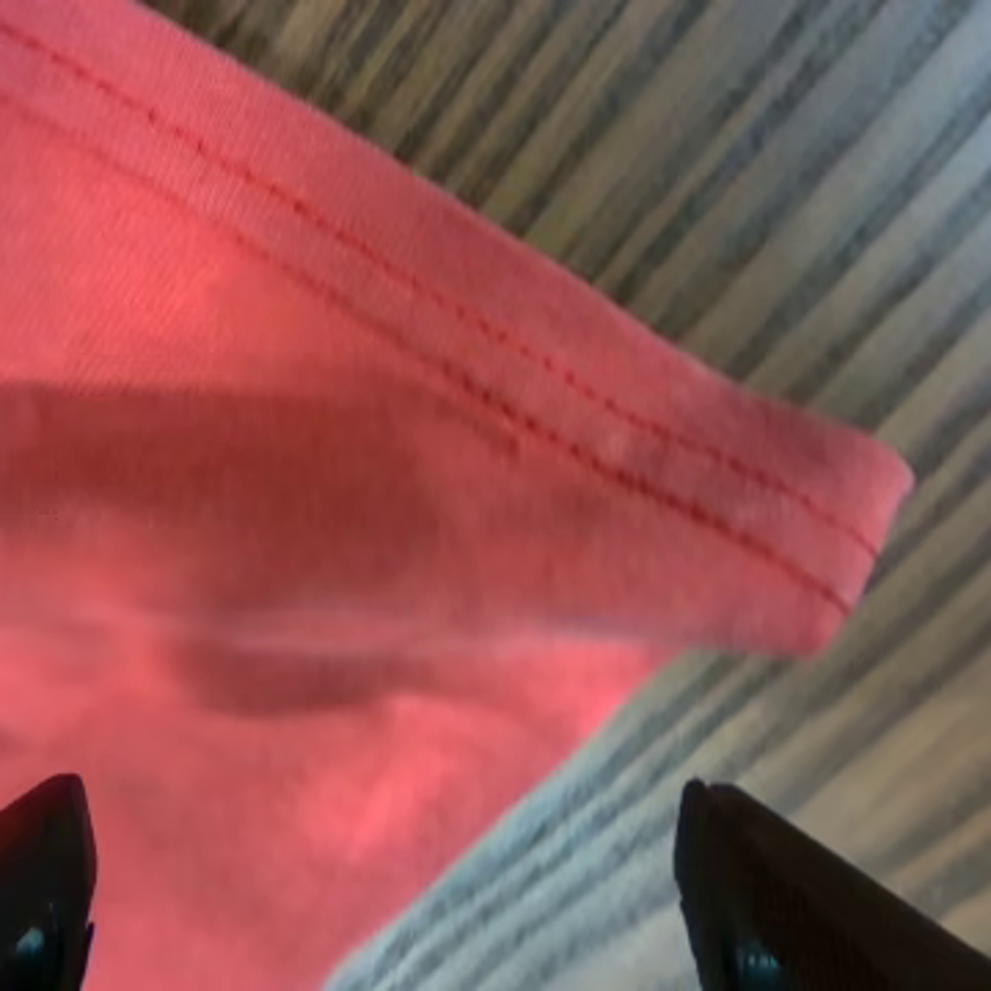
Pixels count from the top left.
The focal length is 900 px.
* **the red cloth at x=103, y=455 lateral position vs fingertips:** left: 3 cm
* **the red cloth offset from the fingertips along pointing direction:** 2 cm
